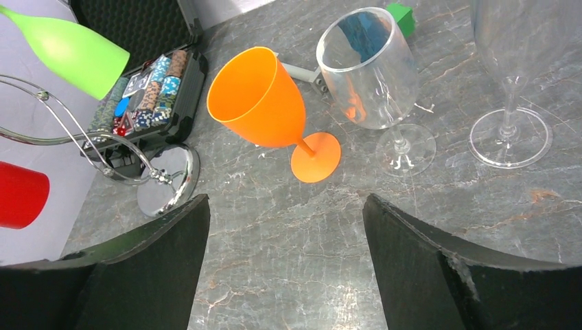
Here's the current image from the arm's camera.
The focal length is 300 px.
If the orange goblet were slid left in the camera's view with the gripper held still, would the two get closer?
Answer: no
Turn this photo upside down. Is the orange goblet then to the right or left of the gripper?
Answer: right
